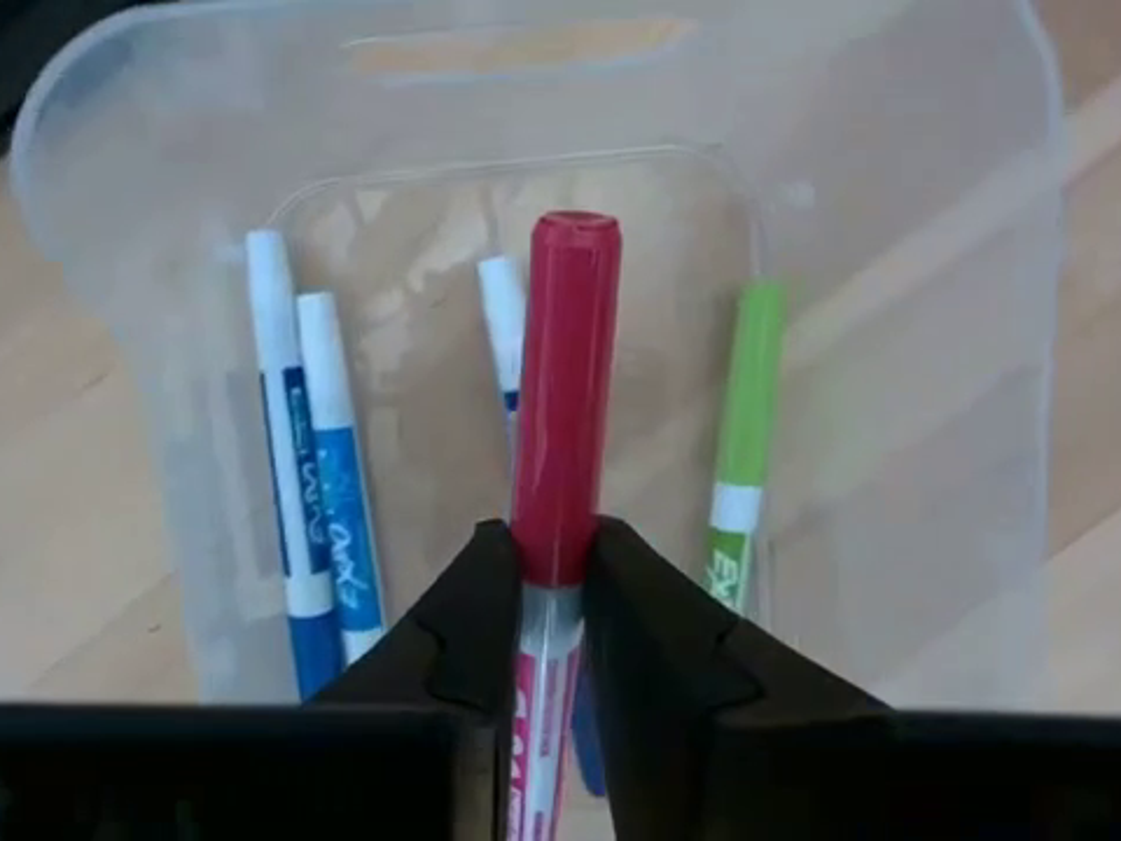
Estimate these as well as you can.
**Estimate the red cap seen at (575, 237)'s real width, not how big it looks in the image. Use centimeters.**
Maybe 1.0 cm.

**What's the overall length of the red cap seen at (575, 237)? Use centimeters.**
4.5 cm.

